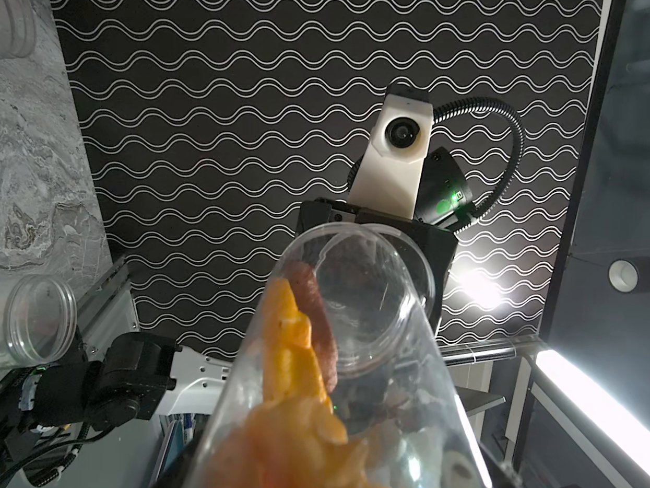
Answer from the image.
Q1. From where this photo was taken, how far away is the point at column 143, row 295?
A1. 69.4 centimeters

Q2. How far is the point at column 66, row 102 from me, looking through this camera?
A2. 52.5 centimeters

Q3. Where along the depth axis is the point at column 79, row 135, counting from the camera?
A3. 55.3 centimeters

Q4. What is the distance between the camera and the point at column 14, row 447?
A4. 36.1 centimeters

Q5. what is distance of the point at column 159, row 223 to the camera
A5. 65.7 centimeters

Q6. How far is the point at column 556, row 33 from me, looking through this camera?
A6. 64.3 centimeters

Q7. Camera distance of the point at column 97, row 304?
A7. 56.5 centimeters

